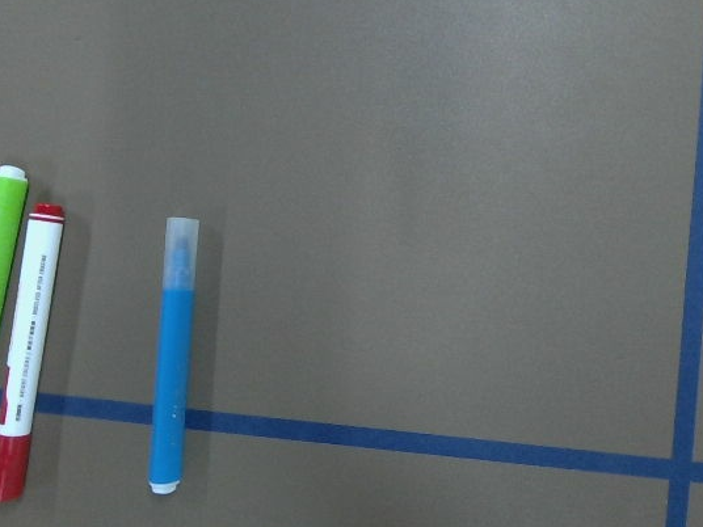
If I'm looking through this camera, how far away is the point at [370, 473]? 30.4 cm
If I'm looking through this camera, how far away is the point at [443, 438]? 30.3 cm
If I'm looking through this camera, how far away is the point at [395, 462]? 30.3 cm
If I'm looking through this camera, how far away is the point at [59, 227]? 30.4 cm
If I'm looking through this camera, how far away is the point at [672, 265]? 30.1 cm
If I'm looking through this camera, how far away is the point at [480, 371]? 30.3 cm
